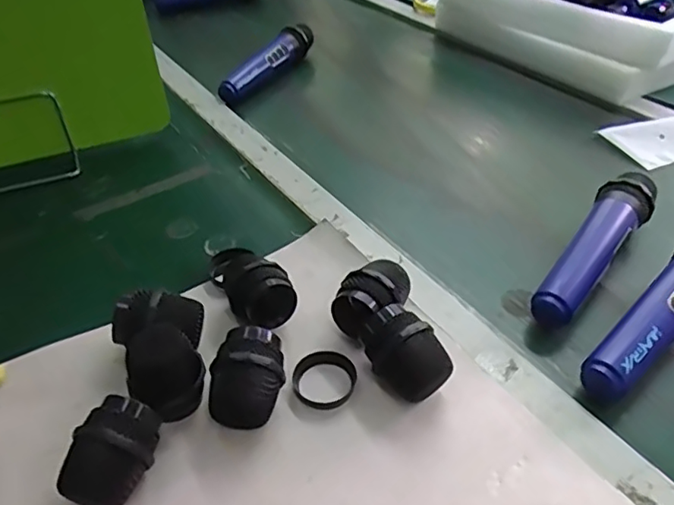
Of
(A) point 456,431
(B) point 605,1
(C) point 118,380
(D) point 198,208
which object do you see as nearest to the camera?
(A) point 456,431

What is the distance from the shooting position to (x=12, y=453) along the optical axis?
0.372 metres

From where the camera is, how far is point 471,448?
36.1 centimetres

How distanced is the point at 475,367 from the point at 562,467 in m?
0.086

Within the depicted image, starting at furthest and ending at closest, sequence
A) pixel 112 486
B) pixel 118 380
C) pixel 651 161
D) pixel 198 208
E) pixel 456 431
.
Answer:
pixel 651 161 → pixel 198 208 → pixel 118 380 → pixel 456 431 → pixel 112 486

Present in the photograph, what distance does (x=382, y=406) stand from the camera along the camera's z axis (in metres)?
0.387

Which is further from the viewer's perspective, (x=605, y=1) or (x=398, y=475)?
(x=605, y=1)

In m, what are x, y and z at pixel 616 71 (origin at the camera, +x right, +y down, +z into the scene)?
(0.354, -0.229, 0.723)

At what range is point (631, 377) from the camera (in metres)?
0.376

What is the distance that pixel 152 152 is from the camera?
67.2 centimetres

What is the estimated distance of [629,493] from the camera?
1.109 ft

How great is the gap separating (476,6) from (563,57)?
15.8 centimetres

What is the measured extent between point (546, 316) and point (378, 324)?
0.141 meters

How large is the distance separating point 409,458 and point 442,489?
0.091 feet

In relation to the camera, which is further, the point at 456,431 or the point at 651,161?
the point at 651,161

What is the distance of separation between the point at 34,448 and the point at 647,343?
1.363ft

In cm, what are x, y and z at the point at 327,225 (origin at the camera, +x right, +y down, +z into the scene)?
(-0.9, -2.5, 52.5)

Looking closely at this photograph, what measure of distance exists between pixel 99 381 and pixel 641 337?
387 millimetres

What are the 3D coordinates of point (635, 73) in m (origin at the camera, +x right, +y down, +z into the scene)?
(0.371, -0.223, 0.708)

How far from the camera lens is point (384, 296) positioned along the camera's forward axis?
397 mm

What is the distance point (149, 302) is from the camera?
40.5 centimetres

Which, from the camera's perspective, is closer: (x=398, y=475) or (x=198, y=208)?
(x=398, y=475)

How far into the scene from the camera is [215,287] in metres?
0.492
